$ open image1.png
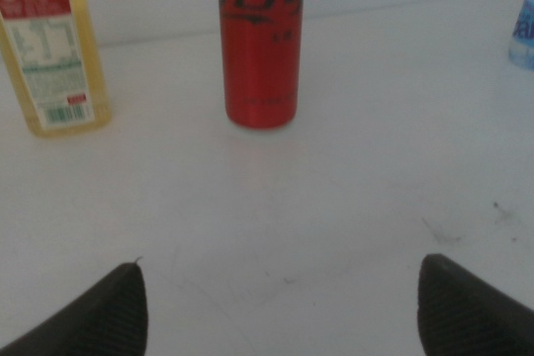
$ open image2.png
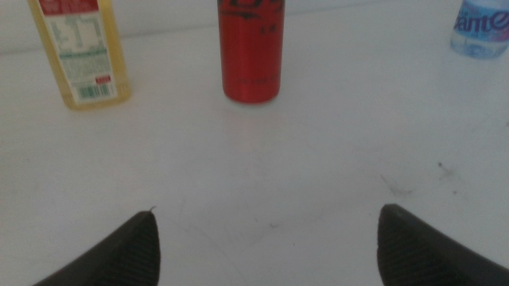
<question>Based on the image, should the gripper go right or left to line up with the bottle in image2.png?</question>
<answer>left</answer>
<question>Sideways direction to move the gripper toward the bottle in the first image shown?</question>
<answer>left</answer>
